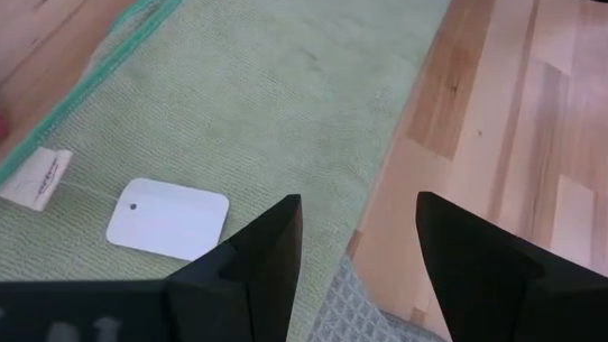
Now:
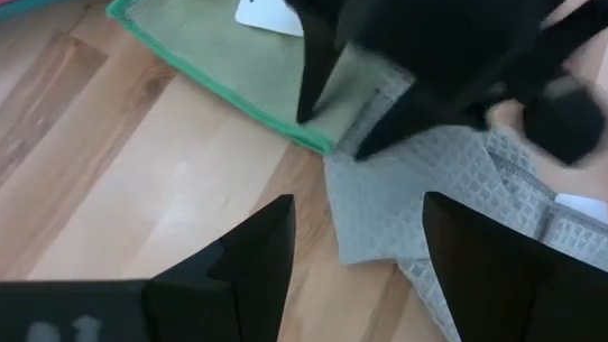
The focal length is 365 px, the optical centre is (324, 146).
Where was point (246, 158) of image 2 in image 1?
out of view
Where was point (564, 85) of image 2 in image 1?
out of view
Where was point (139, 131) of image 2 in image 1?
out of view
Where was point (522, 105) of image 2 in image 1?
moved
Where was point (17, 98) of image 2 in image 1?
out of view
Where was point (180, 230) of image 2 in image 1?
out of view
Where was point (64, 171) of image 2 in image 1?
out of view
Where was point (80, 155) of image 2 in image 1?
out of view
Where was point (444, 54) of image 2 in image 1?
moved
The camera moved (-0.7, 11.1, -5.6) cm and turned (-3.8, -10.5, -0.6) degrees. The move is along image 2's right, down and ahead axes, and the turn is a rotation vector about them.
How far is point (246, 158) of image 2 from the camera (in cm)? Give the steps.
Match in image 1: out of view, so can't triangulate
Estimated depth ≈ 22.7 cm
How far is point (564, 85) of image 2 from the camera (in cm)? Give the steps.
Match in image 1: out of view, so can't triangulate
Estimated depth ≈ 14.1 cm
